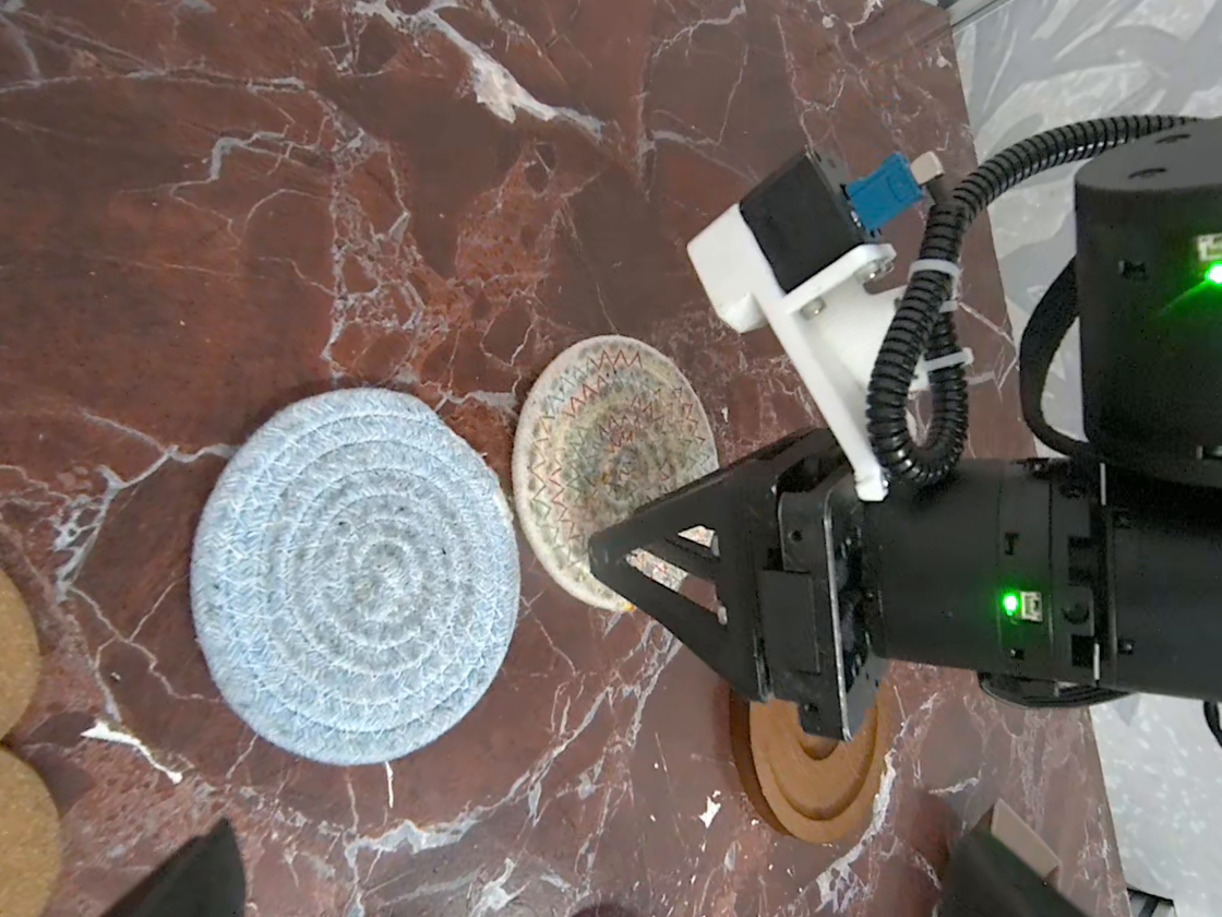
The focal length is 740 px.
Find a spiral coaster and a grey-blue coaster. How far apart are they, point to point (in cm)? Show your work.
Spiral coaster: pixel (612, 433), depth ~ 30.0 cm
Grey-blue coaster: pixel (358, 564), depth ~ 23.0 cm
Offset across the image ~ 9.1 cm
Depth offset = 30.0 - 23.0 = 7.0 cm
Distance = sqrt(offset across the image**2 + depth offset**2) = sqrt(9.1**2 + 7.0**2) = 11.5 cm
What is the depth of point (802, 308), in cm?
21.0
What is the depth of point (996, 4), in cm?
59.6
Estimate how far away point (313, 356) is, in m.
0.236
